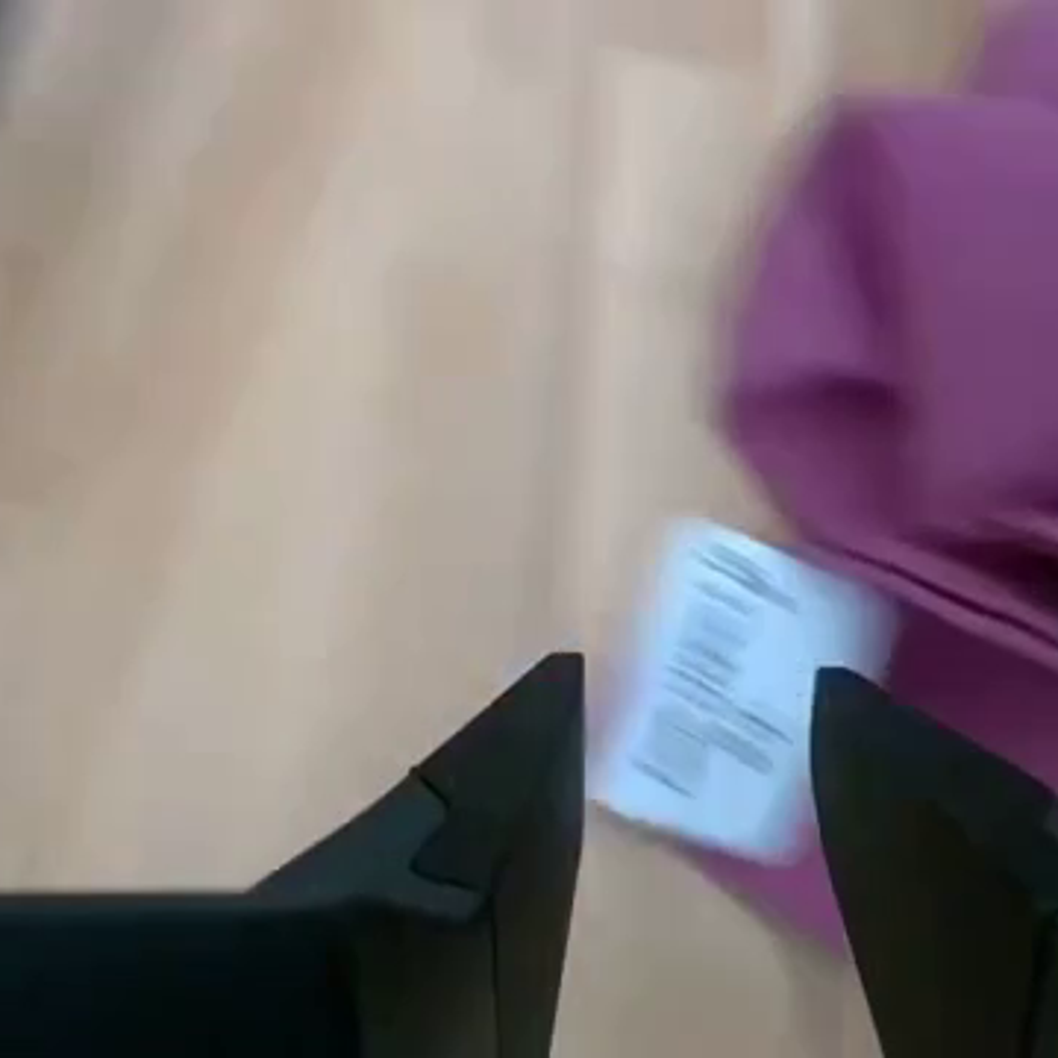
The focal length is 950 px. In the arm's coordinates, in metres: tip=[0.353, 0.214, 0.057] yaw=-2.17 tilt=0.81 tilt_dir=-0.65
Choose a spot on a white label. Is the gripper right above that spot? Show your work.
White label: at (724, 700)
Where the gripper would land: (652, 791)
Error right in the image ≈ 0.013 m
Error up in the image ≈ 0.016 m
Image right, in the arm's axes = (cos(yaw), sin(yaw)) = (cos(-2.17), sin(-2.17)) = (-0.564, -0.826)
Image up, in the arm's axes = (-sin(yaw), cos(yaw)) = (0.826, -0.564)
Move = error right × image right + error up × image up = 0.013 × (-0.564, -0.826) + 0.016 × (0.826, -0.564) = (0.006, -0.020) m
Goal = tip + move = (0.353, 0.214) + (0.006, -0.020) = (0.359, 0.194) m
Length of the move = √(0.006² + (-0.020)²) = 0.021 m
Lined up (within 0.02 m)? 0.021 ≥ 0.02, so no
